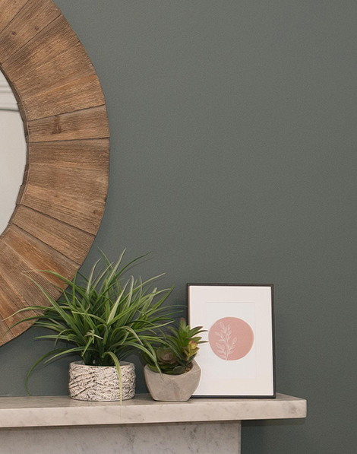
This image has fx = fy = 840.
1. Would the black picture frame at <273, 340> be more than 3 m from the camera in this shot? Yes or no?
no
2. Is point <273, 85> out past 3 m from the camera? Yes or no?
no
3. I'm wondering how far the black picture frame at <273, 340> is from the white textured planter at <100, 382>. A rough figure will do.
around 0.4 m
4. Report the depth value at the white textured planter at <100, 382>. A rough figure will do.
around 1.7 m
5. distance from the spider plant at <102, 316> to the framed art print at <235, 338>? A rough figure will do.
around 0.3 m
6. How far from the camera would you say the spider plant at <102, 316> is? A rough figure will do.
around 1.8 m
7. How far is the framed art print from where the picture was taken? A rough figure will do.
around 1.9 m
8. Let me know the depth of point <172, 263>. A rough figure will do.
around 2.0 m
